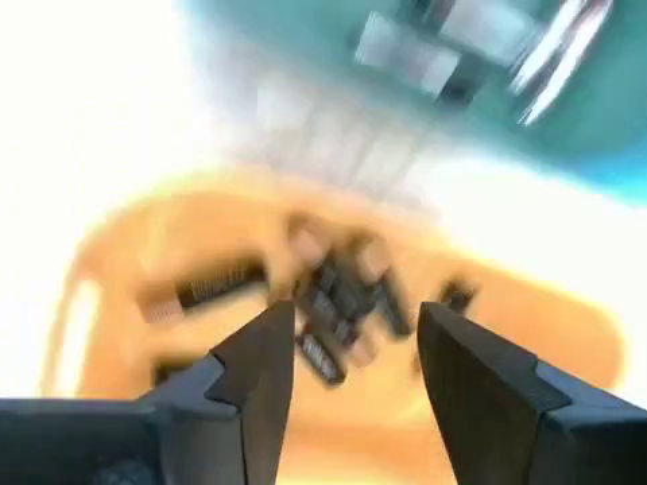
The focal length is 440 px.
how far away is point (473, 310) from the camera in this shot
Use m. Estimated at 0.186 meters.
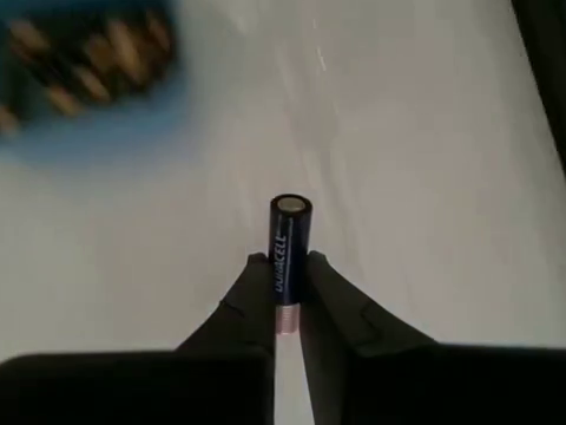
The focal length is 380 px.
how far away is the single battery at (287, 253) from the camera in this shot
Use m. Estimated at 0.095 meters.
